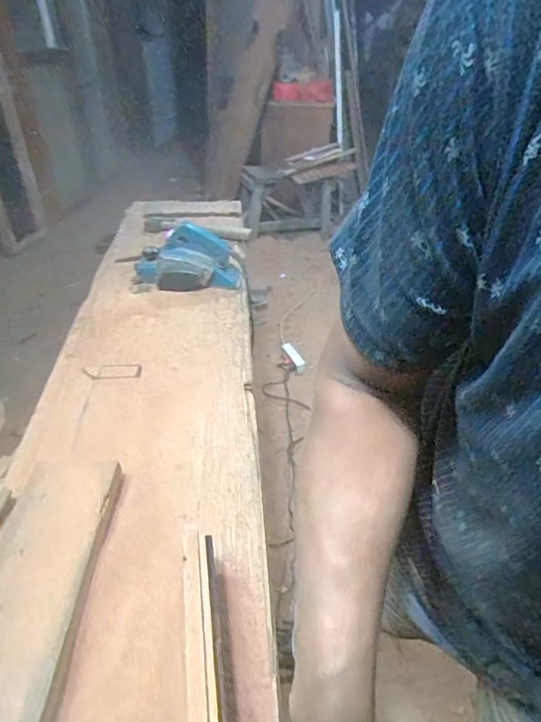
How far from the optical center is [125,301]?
1173 mm

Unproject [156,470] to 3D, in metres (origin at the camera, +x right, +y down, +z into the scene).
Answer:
(-0.186, 0.178, 0.781)

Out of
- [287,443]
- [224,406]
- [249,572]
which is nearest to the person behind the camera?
[249,572]

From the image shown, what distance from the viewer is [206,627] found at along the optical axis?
496 millimetres

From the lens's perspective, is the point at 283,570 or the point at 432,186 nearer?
the point at 432,186

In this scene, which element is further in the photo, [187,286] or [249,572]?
[187,286]

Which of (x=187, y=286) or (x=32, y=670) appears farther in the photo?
(x=187, y=286)

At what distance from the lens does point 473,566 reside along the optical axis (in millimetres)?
327

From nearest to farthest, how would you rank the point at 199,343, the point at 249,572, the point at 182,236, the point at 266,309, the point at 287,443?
the point at 249,572 → the point at 199,343 → the point at 182,236 → the point at 287,443 → the point at 266,309

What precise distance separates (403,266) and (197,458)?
0.635 meters

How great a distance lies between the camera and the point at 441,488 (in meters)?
0.376

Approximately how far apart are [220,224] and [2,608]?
1.385 meters

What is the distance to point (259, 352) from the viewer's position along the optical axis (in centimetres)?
217.1

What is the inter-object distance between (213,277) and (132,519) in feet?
2.304

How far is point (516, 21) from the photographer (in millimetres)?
162

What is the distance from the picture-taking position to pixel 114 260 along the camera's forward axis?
1.363m

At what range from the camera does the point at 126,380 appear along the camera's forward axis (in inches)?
37.68

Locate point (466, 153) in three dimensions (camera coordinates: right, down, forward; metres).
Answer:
(0.079, -0.084, 0.193)

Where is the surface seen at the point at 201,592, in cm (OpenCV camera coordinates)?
(-7.3, 24.6, 51.0)

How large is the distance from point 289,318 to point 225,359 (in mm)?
1722

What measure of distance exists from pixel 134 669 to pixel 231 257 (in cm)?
94.6

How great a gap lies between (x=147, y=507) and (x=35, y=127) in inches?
93.55

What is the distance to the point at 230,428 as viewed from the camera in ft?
2.896
